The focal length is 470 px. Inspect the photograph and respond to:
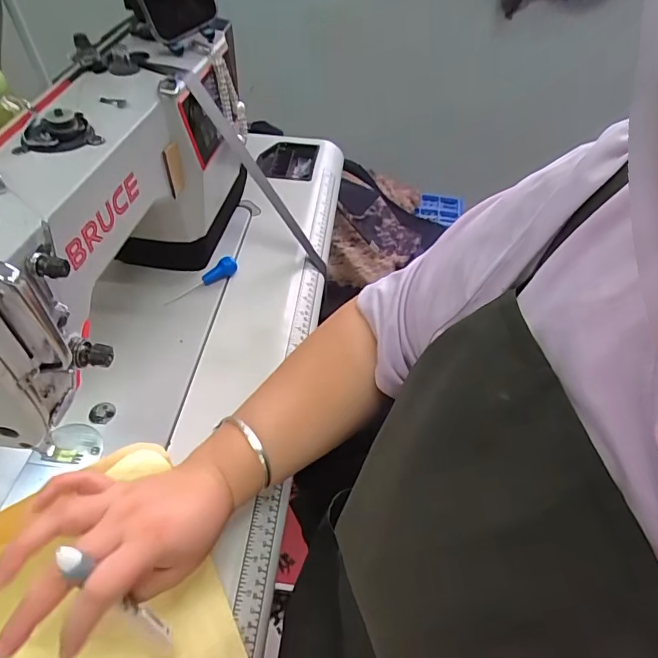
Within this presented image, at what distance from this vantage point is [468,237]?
0.321 meters

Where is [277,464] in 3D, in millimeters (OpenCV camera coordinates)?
(-42, 109, 379)

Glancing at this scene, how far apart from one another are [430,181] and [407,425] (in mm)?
1070

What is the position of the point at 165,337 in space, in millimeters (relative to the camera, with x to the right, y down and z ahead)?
(-181, 9, 519)

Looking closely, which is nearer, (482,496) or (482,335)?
(482,496)

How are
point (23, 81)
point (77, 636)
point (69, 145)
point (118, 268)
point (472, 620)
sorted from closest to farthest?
point (472, 620) < point (77, 636) < point (69, 145) < point (118, 268) < point (23, 81)

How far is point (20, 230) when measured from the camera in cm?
30.3

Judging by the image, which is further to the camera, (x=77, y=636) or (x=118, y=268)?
(x=118, y=268)

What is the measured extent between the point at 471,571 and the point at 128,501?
8.62 inches

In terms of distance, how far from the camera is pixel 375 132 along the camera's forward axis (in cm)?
99.1

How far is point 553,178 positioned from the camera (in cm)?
26.7

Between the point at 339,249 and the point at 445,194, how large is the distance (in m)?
0.429

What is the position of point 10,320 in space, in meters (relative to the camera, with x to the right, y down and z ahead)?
(-0.204, -0.005, 0.301)

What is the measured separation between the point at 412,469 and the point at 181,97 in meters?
0.396

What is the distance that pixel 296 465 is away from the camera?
1.261 feet

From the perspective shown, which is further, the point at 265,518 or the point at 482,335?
the point at 265,518

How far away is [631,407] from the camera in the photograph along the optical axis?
0.211 m

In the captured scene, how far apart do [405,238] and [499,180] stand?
0.823ft

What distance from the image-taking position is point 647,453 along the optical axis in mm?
203

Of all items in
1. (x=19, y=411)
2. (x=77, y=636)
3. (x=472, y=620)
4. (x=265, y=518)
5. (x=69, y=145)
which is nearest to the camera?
(x=472, y=620)

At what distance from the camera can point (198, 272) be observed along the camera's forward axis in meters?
0.597

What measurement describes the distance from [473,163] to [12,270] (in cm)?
96.3

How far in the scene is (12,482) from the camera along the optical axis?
1.366ft
